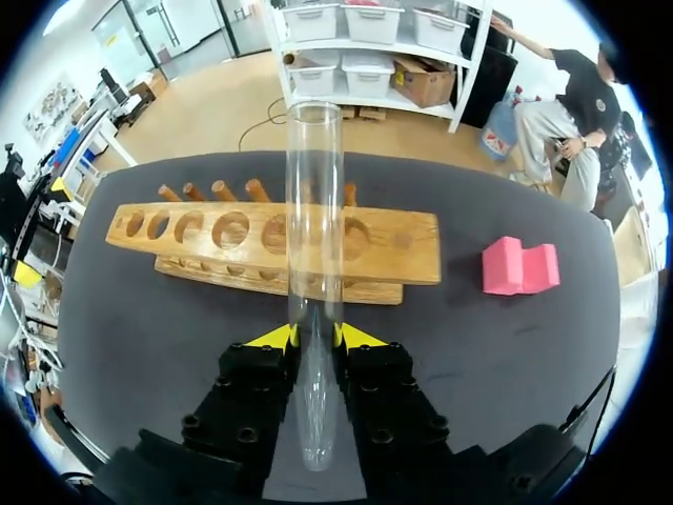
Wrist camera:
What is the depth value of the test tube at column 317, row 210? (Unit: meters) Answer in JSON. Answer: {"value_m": 0.090}
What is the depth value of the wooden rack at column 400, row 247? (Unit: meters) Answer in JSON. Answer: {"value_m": 0.097}
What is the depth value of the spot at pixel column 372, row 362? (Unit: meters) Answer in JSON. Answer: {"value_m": 0.072}
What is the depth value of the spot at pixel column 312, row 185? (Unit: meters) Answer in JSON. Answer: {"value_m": 0.089}
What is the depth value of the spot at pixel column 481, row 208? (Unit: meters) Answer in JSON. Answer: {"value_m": 0.194}
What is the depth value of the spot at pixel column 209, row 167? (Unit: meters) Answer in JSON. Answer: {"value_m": 0.243}
